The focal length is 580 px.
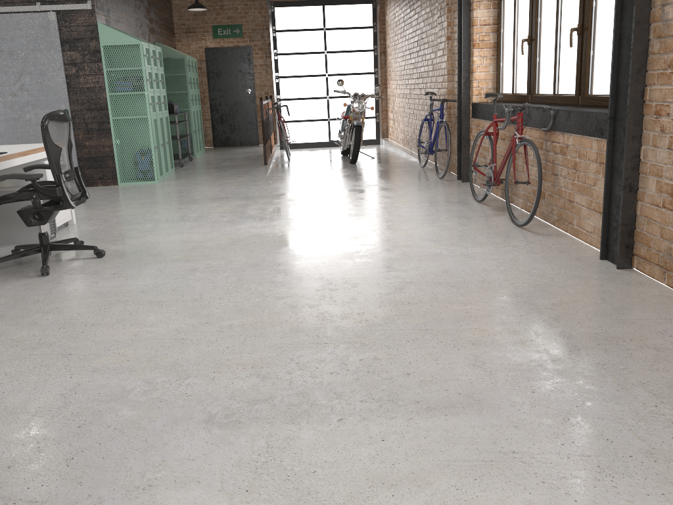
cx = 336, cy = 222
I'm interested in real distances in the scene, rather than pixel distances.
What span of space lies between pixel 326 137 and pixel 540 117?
8.48 metres

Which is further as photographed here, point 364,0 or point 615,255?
point 364,0

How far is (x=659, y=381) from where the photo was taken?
222 cm

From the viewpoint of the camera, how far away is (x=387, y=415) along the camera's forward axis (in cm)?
207

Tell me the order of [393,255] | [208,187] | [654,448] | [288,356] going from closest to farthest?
[654,448] → [288,356] → [393,255] → [208,187]

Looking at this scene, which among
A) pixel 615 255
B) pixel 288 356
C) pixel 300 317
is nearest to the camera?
pixel 288 356

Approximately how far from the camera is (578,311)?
292cm

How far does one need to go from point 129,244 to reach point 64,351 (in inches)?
78.9

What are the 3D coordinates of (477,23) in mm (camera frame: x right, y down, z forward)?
(1534, -2172, 6336)

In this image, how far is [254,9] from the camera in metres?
12.2

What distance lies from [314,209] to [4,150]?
2.70 metres

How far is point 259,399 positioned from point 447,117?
19.3 ft

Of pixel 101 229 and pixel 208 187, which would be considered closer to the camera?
pixel 101 229

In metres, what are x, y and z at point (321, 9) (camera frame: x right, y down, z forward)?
(-0.33, -4.51, 12.30)

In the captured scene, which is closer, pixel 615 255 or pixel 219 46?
pixel 615 255

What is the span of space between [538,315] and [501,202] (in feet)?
9.43

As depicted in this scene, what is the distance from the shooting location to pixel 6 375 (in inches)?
99.0

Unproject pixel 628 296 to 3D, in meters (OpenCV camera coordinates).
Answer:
(1.54, 0.39, 3.08)

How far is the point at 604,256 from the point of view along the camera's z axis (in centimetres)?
371

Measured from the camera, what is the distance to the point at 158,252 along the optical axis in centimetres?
437

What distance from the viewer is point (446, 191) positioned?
6.31 meters

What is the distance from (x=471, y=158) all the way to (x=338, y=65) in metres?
7.34

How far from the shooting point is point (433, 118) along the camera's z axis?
7837 millimetres
